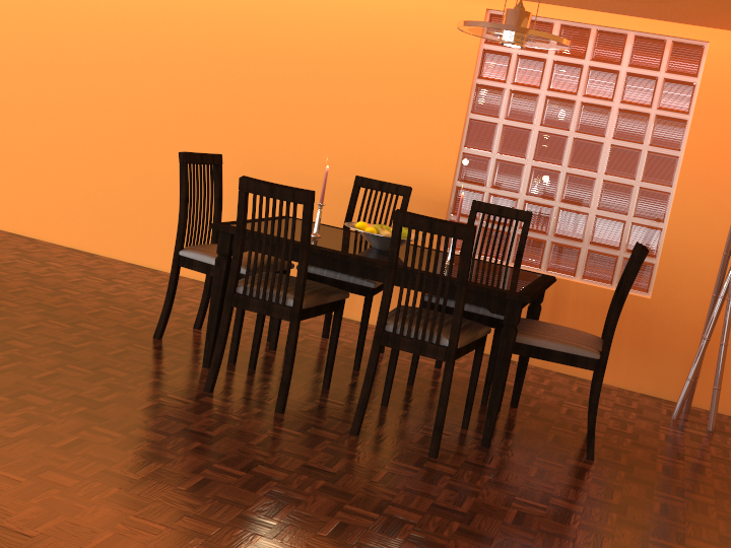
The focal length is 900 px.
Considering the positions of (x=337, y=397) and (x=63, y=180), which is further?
(x=63, y=180)

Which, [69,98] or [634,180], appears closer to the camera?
[634,180]

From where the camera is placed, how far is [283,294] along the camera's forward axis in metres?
3.21

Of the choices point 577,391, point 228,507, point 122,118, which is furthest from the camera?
point 122,118

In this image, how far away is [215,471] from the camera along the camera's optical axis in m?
2.65

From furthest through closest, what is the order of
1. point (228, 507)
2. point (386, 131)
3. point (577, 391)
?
point (386, 131)
point (577, 391)
point (228, 507)

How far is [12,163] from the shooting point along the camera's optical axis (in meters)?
5.49

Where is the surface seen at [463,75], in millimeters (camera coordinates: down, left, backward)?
(-1006, -497, -4527)

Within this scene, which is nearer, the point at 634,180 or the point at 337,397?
the point at 337,397

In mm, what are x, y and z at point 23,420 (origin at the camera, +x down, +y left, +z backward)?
(441, 1028, -2775)

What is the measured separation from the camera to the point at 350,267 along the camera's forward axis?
11.0 feet

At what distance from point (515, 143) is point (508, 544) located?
97.2 inches

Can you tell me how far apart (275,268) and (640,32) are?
2.24 meters

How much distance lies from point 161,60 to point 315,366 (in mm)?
2210

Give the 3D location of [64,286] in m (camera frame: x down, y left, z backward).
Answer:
(0.06, 1.47, -4.47)

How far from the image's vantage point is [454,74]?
454cm

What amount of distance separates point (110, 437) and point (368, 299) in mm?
1403

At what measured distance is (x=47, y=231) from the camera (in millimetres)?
5460

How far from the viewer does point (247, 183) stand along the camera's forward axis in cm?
314

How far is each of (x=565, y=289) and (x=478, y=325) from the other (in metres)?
1.31

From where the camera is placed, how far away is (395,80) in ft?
15.3

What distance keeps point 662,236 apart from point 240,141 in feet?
7.55

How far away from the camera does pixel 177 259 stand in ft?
12.5
